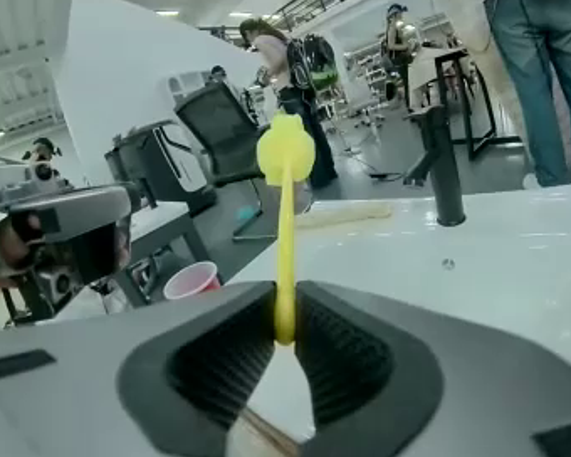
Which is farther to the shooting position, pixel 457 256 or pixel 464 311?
pixel 457 256

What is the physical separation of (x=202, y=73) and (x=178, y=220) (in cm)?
386.6

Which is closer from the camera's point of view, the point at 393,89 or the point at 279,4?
the point at 393,89

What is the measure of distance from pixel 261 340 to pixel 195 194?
276.4 centimetres

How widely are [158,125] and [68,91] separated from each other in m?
1.366

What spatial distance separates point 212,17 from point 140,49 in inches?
120.33

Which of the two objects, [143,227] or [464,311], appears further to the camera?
[143,227]

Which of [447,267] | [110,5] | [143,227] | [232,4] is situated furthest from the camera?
[232,4]

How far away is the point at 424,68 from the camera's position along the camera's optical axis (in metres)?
2.335

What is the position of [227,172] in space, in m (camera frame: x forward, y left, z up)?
(1.587, 0.378, 0.354)

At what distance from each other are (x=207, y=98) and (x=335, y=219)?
1144 mm

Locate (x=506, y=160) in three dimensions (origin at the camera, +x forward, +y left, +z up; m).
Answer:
(1.306, -1.451, 0.356)

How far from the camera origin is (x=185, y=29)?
339.4 centimetres

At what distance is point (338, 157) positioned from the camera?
9.165ft

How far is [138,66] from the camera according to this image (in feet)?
9.342

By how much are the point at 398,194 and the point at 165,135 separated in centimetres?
229.7

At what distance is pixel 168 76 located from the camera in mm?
3255

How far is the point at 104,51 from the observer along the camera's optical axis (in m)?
2.425

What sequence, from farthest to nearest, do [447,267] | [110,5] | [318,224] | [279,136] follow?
1. [110,5]
2. [318,224]
3. [447,267]
4. [279,136]

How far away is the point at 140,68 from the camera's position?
2.876 metres

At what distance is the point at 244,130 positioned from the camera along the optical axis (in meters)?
1.367

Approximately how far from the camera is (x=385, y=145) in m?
2.565

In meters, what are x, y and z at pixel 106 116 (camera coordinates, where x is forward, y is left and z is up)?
(2.589, 2.295, 1.285)
